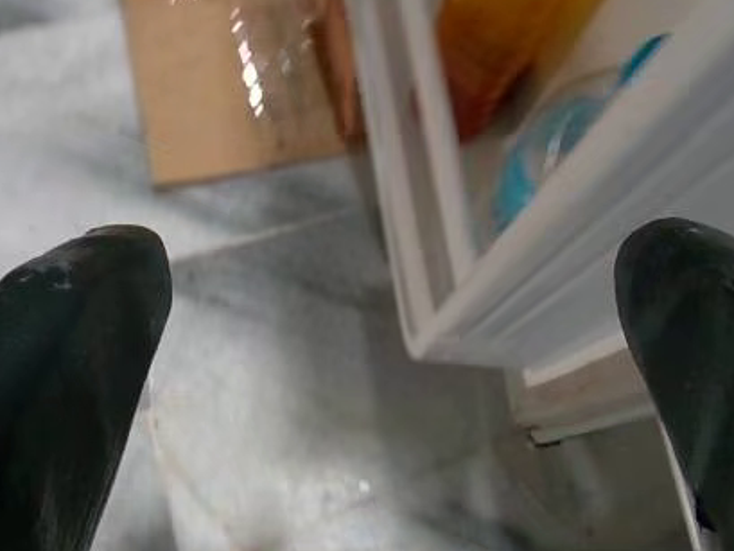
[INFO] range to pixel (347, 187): 30 inches
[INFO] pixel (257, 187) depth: 30 inches
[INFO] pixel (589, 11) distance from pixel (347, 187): 18 inches
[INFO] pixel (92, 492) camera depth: 3 inches
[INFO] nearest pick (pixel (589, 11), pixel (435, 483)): pixel (589, 11)
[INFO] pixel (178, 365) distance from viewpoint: 27 inches
